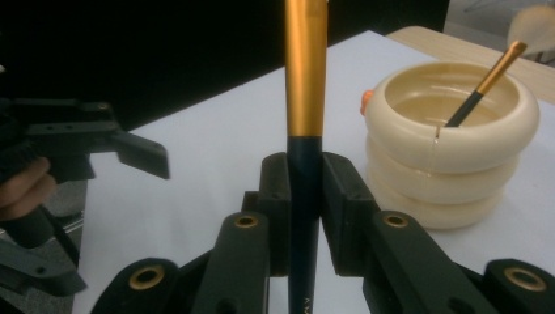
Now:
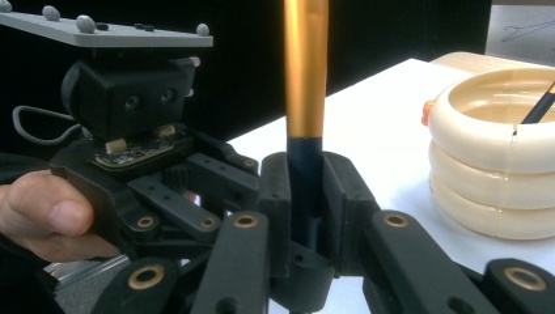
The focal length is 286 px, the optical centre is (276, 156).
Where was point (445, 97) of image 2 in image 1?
[383, 89]
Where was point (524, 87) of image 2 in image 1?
[459, 80]
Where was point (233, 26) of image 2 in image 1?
out of view
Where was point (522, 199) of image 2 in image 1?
[441, 196]
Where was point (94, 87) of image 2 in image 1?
out of view
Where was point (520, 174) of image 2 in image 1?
[440, 173]
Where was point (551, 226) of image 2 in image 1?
[464, 218]
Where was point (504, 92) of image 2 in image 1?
[441, 84]
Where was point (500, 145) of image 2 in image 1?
[424, 146]
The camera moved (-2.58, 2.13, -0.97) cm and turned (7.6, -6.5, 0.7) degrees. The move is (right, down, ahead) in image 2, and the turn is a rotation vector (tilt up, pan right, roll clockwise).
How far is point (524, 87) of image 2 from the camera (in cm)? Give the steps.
Same point in image 1: (459, 80)
Lens distortion: small
With the camera's turn undone = (459, 80) rotated by (-7.6, 6.5, -0.7) degrees = (502, 112)
Disparity in y = 112 - 87 = 25 px
Pixels from centre = 112 - 156 = -44 px
Depth = (focal length * move down - pixels from centre * move ahead) / disparity = (286 * 2.13 - (-44) * (-0.97)) / 25 = (609.18 - 42.68) / 25 = 566.5 / 25 = 22.7 cm
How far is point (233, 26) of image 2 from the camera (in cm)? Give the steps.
Same point in image 1: out of view, so can't triangulate
Depth by eye ≈ 57.1 cm
